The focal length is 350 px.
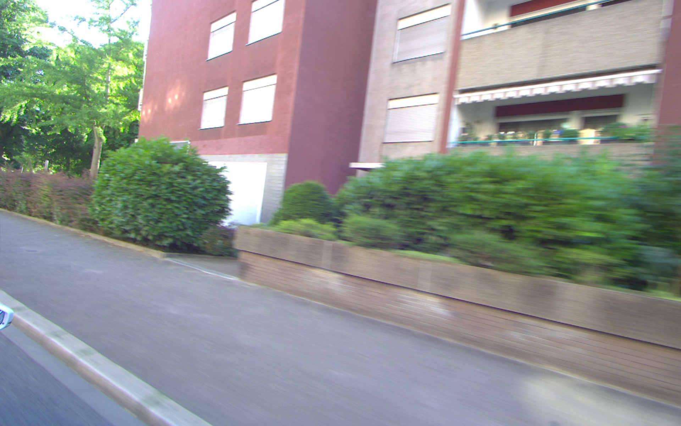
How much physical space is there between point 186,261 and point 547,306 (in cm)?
665

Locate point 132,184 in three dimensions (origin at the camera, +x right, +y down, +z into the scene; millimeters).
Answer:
(-4522, -787, 7543)

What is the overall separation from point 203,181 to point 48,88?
62.8 feet

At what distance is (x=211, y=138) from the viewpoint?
45.7 feet

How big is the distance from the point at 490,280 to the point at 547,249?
3.12ft

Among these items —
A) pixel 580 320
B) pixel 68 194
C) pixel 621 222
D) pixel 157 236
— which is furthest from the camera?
pixel 68 194

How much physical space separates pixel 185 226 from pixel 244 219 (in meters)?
4.21

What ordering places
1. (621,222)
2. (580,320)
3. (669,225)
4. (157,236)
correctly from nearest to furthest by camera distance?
(580,320), (621,222), (669,225), (157,236)

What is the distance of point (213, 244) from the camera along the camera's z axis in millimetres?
8237

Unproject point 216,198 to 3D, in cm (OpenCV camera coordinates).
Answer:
(-301, -56, 843)

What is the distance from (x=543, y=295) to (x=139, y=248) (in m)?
7.90

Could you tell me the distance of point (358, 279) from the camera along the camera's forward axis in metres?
4.98

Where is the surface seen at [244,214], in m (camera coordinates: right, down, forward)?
(-3.34, -0.27, 12.07)

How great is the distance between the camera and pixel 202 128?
14.7 metres

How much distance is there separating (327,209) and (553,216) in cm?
371

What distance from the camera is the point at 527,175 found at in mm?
4327

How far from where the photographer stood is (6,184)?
12.2 meters

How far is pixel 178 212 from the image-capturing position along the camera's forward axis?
7576mm

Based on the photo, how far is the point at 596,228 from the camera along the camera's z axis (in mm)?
3811

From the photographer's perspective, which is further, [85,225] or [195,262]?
[85,225]

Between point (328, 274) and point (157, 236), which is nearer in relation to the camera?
point (328, 274)

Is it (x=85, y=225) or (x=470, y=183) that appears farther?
(x=85, y=225)

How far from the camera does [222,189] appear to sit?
8.67 metres
